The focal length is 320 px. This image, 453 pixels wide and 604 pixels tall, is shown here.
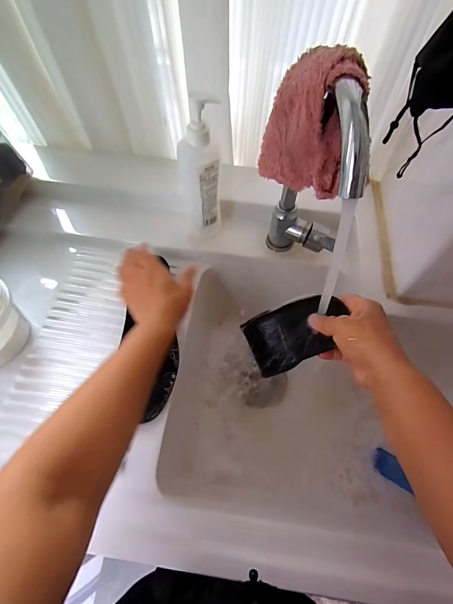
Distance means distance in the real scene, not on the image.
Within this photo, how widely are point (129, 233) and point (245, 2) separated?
477 mm

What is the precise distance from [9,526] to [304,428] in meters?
0.50

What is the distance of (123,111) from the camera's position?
0.58m

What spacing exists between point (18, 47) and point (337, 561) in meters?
0.88

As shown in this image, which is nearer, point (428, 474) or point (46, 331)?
point (428, 474)

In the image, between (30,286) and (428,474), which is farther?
(30,286)

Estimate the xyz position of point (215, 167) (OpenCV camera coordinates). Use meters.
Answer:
(-0.016, -0.198, 0.479)

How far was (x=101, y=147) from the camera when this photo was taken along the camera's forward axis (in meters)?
0.66

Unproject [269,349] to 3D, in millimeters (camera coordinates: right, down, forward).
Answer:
(58, 63, 432)

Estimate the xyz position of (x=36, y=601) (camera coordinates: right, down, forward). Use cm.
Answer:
(-12.1, 19.1, 20.7)

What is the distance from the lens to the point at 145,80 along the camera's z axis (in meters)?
0.52

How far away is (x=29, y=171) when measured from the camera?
0.61 meters

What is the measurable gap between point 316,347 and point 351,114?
25.1 centimetres

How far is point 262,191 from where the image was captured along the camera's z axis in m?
0.66

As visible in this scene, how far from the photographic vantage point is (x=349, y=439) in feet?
1.94

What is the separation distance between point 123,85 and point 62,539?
23.82 inches

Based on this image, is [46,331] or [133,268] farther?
[46,331]

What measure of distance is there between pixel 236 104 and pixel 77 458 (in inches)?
24.19

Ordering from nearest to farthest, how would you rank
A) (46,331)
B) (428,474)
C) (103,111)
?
(428,474)
(46,331)
(103,111)

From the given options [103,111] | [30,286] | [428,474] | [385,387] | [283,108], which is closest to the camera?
[428,474]

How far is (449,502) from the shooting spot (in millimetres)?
258

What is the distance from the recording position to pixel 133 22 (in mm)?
436

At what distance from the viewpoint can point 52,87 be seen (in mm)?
558
